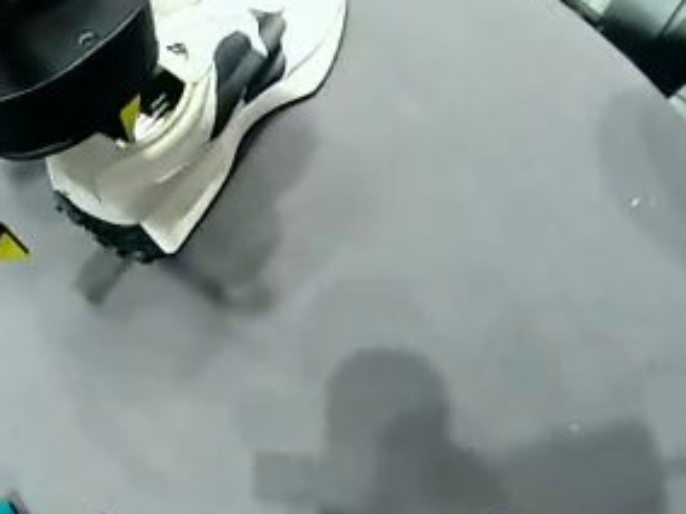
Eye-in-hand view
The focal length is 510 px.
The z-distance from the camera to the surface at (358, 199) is 33.6 centimeters.
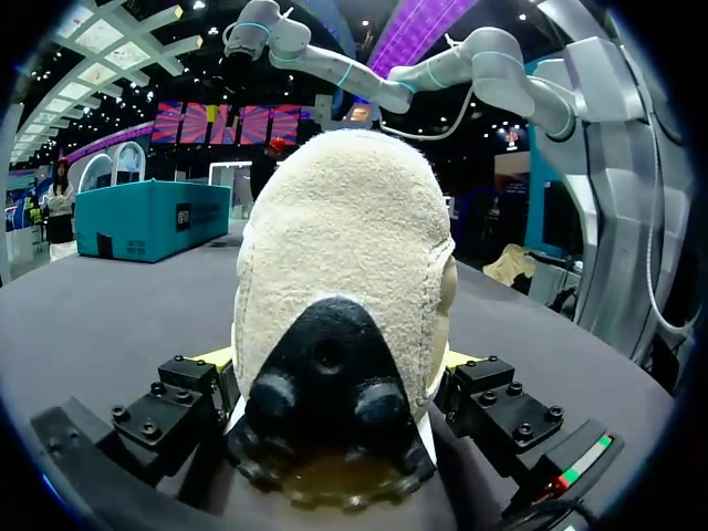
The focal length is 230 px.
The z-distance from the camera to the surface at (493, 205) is 386.4 centimeters.
